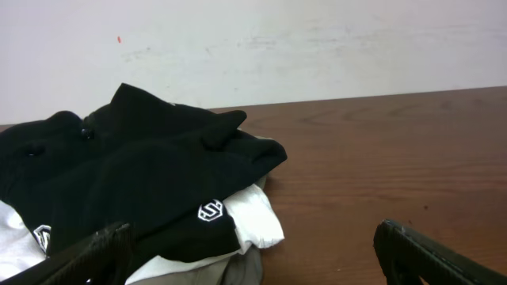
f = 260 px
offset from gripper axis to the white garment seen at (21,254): 16.5 centimetres to the left and 7.8 centimetres down
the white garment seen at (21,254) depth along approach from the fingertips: 5.6 centimetres
